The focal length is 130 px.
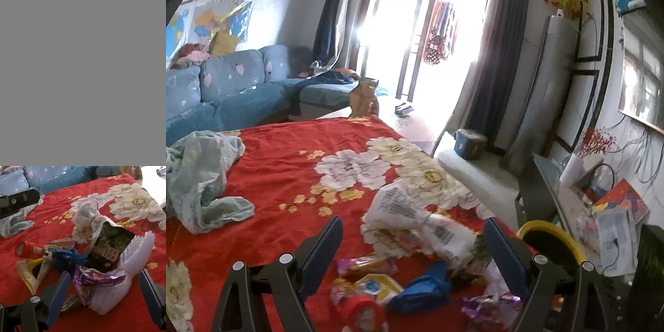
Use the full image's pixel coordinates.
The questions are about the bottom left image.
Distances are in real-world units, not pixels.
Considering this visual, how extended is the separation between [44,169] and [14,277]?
8.612 ft

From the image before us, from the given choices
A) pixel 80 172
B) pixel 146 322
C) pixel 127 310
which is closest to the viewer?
pixel 146 322

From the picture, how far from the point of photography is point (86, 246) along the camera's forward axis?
28.6cm

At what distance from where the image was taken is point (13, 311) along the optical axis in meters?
0.076

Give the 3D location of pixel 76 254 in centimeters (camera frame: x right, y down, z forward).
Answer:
(-1.2, 0.9, 22.8)

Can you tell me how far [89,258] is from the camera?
0.226 metres

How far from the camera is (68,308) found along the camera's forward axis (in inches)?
7.30

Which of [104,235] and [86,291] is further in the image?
[104,235]

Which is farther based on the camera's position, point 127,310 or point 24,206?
point 127,310

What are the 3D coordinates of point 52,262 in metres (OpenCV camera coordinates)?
(-0.058, 0.025, 0.247)

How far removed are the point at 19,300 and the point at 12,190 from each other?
252.5 centimetres

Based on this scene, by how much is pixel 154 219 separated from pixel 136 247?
0.462 feet

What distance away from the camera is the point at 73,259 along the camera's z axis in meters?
0.227

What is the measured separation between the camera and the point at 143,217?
30.0cm

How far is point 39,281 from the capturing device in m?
0.245

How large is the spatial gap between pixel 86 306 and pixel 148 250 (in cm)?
12.7

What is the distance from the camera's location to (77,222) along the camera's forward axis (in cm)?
31.8

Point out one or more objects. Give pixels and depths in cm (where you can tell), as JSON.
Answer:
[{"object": "pale plastic bag", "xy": [125, 272]}, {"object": "green snack packet", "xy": [114, 240], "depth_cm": 20.5}, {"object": "purple foil wrapper", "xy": [96, 279], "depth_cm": 15.1}]
